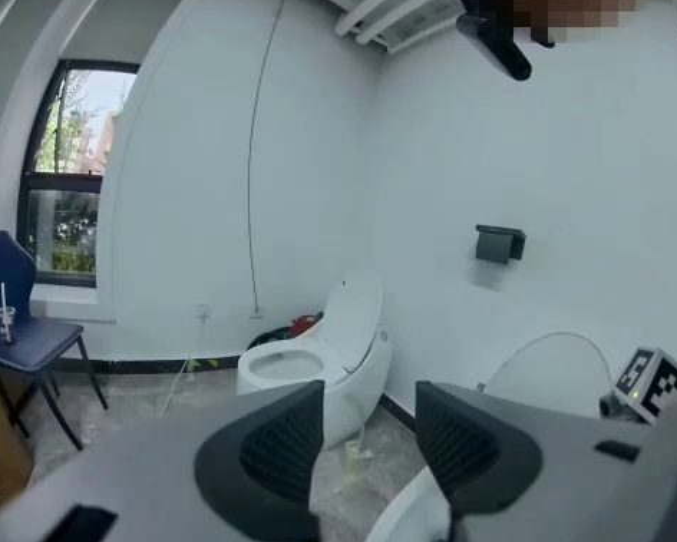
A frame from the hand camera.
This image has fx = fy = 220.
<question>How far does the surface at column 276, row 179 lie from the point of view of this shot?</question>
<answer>126.8 cm</answer>
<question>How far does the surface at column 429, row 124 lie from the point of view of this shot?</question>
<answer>105.2 cm</answer>
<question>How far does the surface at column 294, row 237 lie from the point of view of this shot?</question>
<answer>140.2 cm</answer>
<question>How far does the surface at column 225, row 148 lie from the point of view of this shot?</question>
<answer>108.0 cm</answer>
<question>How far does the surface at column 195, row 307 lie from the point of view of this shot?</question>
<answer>116.5 cm</answer>
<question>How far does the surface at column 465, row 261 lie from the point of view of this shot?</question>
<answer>84.8 cm</answer>
